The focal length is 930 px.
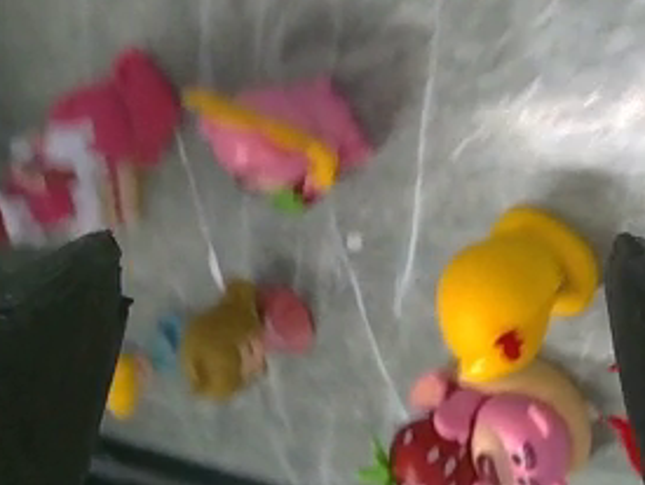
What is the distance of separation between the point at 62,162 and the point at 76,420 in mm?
239

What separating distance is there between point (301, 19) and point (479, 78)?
0.245ft

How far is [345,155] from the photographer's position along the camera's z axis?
1.082ft

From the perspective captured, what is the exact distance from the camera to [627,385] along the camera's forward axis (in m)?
0.137

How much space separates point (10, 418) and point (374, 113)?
234 millimetres

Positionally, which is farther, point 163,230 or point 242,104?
point 163,230

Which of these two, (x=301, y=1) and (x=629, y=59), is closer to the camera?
(x=629, y=59)

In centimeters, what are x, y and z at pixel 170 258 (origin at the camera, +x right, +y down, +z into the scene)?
(-7.1, 0.7, 44.5)

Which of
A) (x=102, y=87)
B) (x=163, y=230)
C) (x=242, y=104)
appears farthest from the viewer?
(x=163, y=230)

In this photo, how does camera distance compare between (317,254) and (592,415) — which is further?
(317,254)

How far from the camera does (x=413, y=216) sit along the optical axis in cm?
33.8

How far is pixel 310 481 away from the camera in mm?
449

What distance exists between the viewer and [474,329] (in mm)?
268

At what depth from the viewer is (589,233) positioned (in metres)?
0.293

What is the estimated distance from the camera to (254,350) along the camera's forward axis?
382 mm

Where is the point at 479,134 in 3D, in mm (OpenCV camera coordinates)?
(53, -36, 304)

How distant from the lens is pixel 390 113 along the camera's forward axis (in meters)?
0.324

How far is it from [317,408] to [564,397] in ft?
0.452

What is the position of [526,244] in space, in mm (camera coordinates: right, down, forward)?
(63, 1, 282)

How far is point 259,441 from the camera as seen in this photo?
0.462 metres

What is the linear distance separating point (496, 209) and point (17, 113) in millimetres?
274

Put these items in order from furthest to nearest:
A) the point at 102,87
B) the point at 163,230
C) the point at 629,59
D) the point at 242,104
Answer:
1. the point at 163,230
2. the point at 102,87
3. the point at 242,104
4. the point at 629,59

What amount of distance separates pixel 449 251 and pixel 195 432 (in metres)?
0.215
